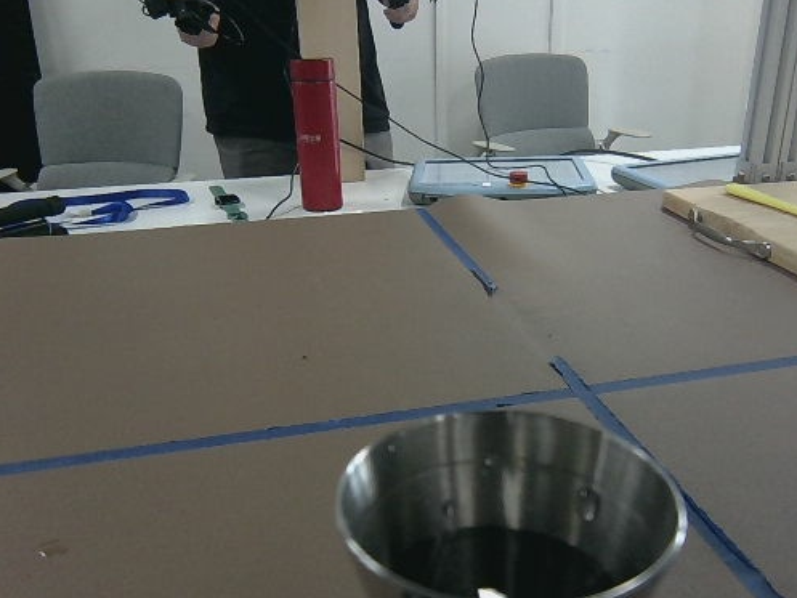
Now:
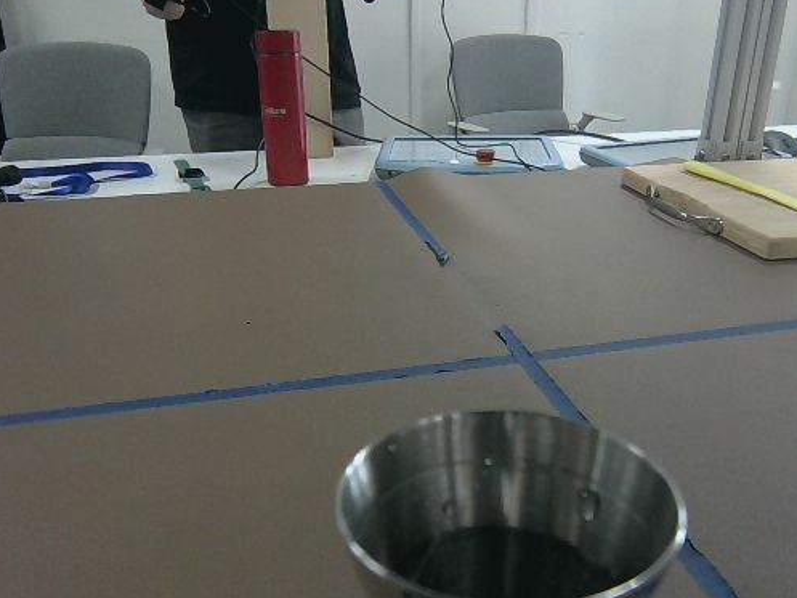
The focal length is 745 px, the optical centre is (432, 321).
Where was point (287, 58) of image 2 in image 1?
[322, 86]
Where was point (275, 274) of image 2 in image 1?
[325, 306]
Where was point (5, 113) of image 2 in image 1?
[41, 141]
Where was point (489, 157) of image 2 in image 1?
[523, 180]
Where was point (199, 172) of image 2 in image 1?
[235, 198]
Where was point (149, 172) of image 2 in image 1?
[186, 199]
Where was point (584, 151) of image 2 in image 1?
[617, 171]
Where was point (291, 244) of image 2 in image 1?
[338, 275]
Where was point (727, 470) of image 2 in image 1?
out of view
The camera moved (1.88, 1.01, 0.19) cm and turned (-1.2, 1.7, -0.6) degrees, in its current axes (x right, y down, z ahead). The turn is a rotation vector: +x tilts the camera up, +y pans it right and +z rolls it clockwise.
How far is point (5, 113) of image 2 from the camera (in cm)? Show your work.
In image 1: (41, 141)
Lens distortion: small
Without the rotation = (41, 141) rotated by (1.2, -1.7, 0.6) degrees = (12, 117)
Disparity in x = 12 - 5 = 7 px, too small to triangulate
Depth ≈ 205.5 cm
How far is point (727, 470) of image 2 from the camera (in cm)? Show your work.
In image 1: out of view, so can't triangulate
Depth ≈ 31.7 cm
